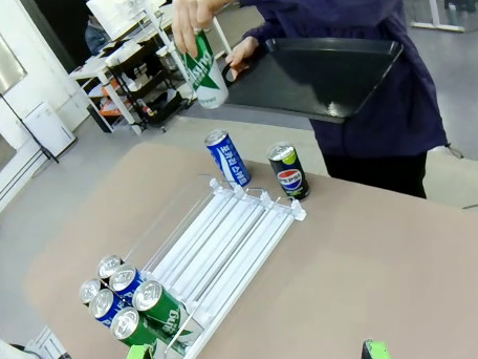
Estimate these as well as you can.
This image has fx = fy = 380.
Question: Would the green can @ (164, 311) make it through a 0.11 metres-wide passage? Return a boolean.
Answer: true

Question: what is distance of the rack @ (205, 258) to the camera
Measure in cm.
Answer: 73 centimetres

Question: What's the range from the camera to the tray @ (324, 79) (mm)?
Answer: 728 millimetres

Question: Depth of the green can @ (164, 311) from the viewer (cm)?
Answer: 53 centimetres

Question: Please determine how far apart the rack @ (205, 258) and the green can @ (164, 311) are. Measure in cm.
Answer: 21 centimetres

